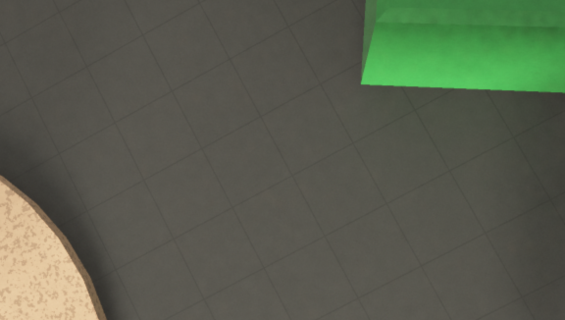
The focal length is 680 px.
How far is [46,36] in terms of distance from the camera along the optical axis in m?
0.127

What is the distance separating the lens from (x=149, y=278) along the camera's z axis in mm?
121

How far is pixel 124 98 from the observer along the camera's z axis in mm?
125

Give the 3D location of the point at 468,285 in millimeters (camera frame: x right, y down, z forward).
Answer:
(31, 21, 118)

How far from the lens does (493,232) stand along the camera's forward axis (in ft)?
0.388

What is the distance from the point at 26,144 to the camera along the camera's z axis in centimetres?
12.5

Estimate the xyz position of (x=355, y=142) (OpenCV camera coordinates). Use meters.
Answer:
(0.013, -0.003, 0.121)

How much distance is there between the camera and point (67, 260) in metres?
0.118

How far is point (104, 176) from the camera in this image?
0.405 ft

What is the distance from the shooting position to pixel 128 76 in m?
0.125

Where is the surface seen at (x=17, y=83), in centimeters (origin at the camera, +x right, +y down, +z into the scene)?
(-5.0, -1.4, 12.7)

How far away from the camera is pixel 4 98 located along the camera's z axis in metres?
0.126
